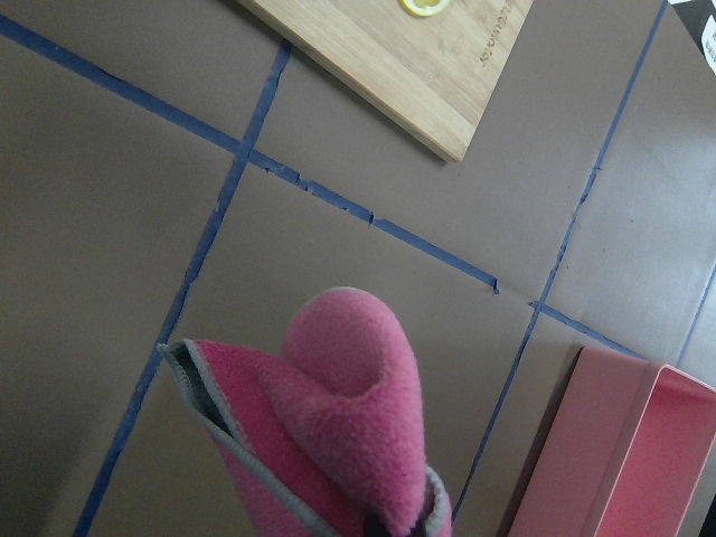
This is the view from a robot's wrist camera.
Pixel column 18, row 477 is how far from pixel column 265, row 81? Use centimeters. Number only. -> 31.5
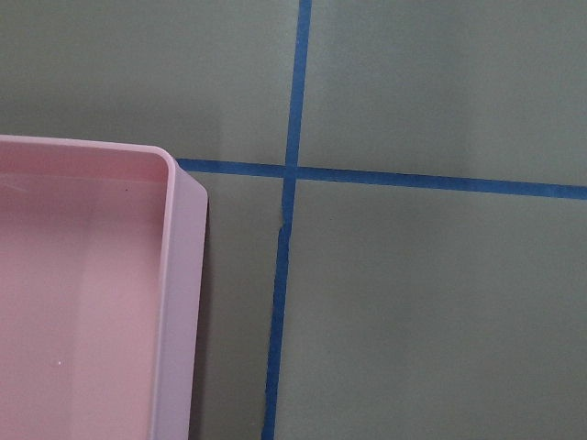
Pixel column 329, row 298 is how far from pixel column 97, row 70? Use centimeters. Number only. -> 27.3
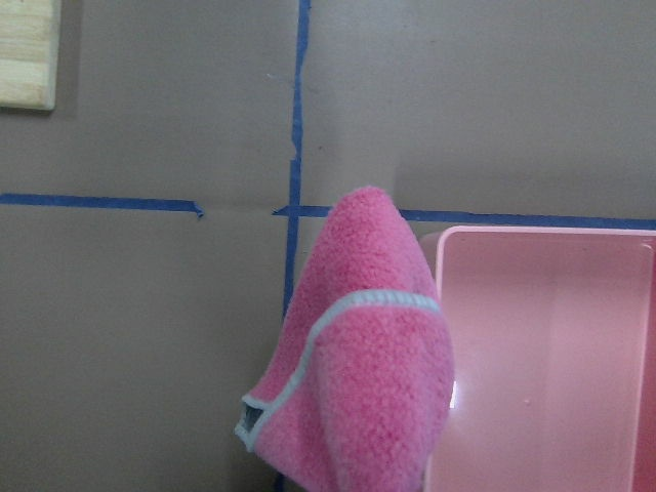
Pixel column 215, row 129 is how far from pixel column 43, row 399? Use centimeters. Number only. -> 29.1
